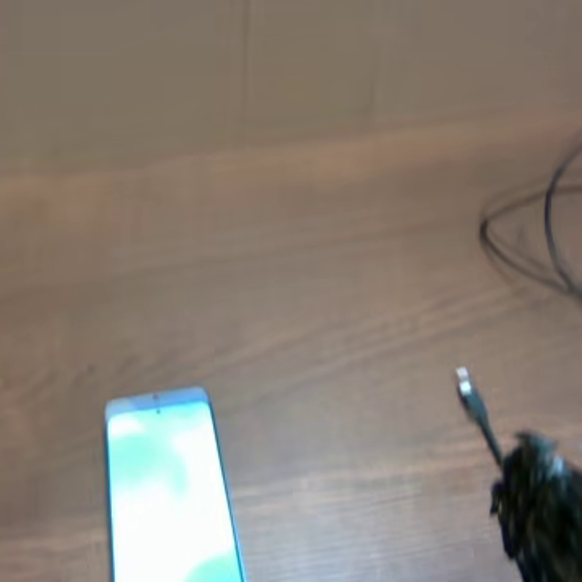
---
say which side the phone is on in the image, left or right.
left
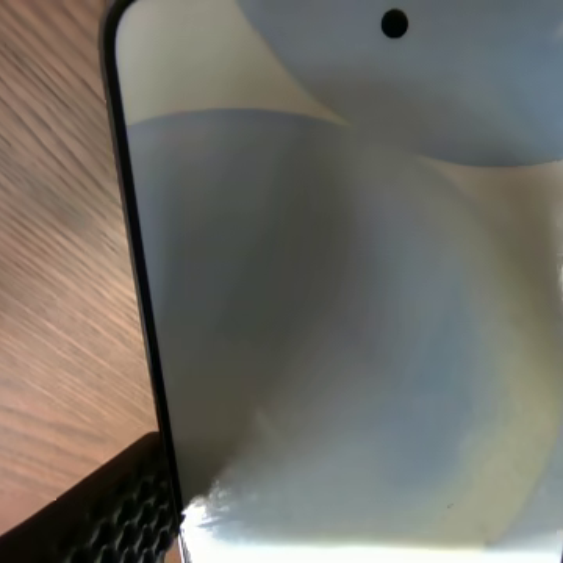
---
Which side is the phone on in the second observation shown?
right
